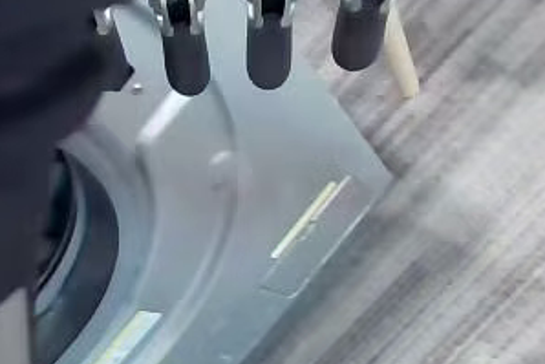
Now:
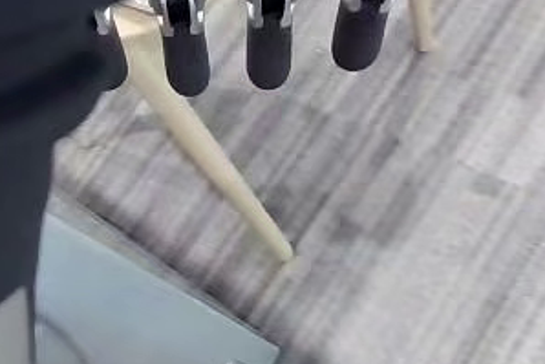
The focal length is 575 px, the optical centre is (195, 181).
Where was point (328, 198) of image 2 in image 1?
[470, 34]
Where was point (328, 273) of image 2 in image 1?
[456, 111]
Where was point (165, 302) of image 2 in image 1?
[299, 89]
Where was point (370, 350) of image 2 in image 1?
[491, 187]
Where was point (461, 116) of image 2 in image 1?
out of view
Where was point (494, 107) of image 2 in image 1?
out of view
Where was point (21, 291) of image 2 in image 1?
on the gripper
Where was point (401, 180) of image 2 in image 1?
out of view
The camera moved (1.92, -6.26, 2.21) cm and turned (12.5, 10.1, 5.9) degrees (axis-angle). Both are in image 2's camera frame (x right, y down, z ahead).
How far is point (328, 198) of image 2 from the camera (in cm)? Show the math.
In image 1: (470, 34)
Lens distortion: small
With the camera's turn undone = (470, 34) rotated by (-12.5, -10.1, -5.9) degrees = (339, 148)
Disparity in y = 148 - 198 = -50 px
Pixels from centre = 148 - 181 = -33 px
Depth = (focal length * move down - pixels from centre * move ahead) / disparity = (575 * (-6.26) - (-33) * 2.21) / (-50) = (-3599.5 - (-72.93)) / (-50) = -3526.57 / (-50) = 70.5 cm
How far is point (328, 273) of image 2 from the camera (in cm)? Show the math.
In image 1: (456, 111)
Lens distortion: small
With the camera's turn undone = (456, 111) rotated by (-12.5, -10.1, -5.9) degrees = (339, 218)
Disparity in y = 218 - 273 = -55 px
Pixels from centre = 218 - 181 = 37 px
Depth = (focal length * move down - pixels from centre * move ahead) / disparity = (575 * (-6.26) - 37 * 2.21) / (-55) = (-3599.5 - 81.77) / (-55) = -3681.27 / (-55) = 66.9 cm
